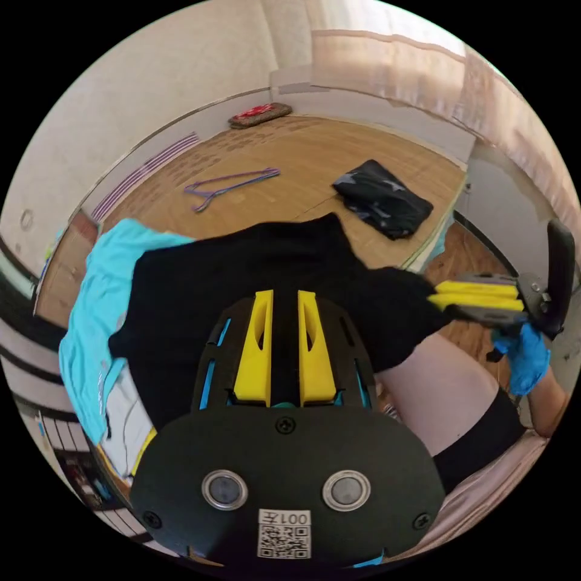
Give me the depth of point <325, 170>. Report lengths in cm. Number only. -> 55.3
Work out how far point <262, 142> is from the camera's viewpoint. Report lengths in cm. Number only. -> 81.9
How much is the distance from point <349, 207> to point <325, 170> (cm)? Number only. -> 27.2
